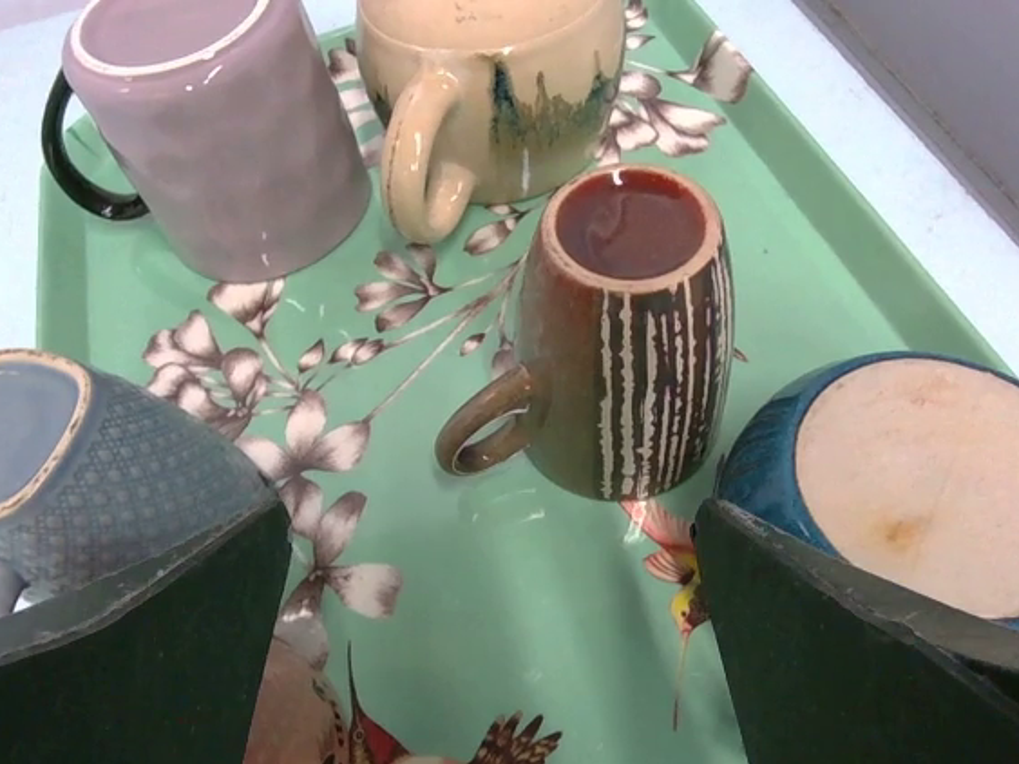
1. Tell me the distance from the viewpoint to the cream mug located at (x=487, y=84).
It's about 234 millimeters away.
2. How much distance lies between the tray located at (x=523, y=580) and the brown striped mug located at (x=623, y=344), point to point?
Looks like 84 millimeters.
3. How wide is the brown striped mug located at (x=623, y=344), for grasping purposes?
Roughly 63 millimeters.
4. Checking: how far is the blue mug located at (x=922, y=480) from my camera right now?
I'd estimate 150 millimeters.
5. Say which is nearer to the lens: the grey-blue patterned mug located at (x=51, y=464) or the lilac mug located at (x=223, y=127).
The grey-blue patterned mug is nearer the lens.
